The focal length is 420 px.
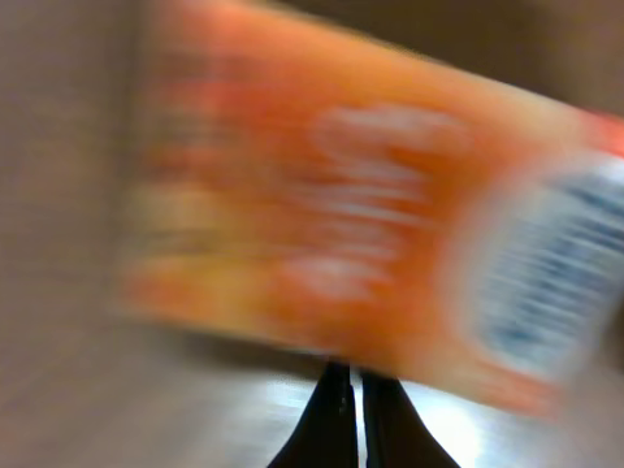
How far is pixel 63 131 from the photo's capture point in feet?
0.30

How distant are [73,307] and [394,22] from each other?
0.307 ft

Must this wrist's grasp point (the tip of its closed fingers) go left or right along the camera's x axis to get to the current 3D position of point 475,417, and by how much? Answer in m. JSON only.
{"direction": "right", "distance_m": 0.031}

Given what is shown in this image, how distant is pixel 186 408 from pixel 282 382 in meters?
0.02

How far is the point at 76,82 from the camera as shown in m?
0.09

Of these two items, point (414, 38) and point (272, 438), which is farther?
point (272, 438)

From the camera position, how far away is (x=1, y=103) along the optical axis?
3.63 inches

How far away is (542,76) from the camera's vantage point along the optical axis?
0.08 meters

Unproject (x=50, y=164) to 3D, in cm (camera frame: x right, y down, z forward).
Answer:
(-5.6, -1.5, 9.4)

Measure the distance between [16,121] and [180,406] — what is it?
0.238 ft

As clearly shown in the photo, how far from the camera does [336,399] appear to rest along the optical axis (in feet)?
0.23

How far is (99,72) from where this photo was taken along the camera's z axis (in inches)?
3.51

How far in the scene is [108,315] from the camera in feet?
0.33

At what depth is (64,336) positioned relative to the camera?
0.10m

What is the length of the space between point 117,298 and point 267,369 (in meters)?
0.04

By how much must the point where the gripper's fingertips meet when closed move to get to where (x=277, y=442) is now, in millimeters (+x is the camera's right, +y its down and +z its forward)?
(-16, 16, 9)

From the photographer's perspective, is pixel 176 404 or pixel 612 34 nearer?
pixel 612 34

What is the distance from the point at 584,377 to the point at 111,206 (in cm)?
11.4

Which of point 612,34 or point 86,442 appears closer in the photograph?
point 612,34

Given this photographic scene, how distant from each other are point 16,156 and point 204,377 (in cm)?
6.3

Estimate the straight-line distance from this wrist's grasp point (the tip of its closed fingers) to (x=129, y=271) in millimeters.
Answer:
55

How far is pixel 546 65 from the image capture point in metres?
0.08

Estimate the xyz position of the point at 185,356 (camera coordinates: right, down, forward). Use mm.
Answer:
(-29, 29, 101)

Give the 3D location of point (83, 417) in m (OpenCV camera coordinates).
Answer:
(-0.055, 0.045, 0.106)
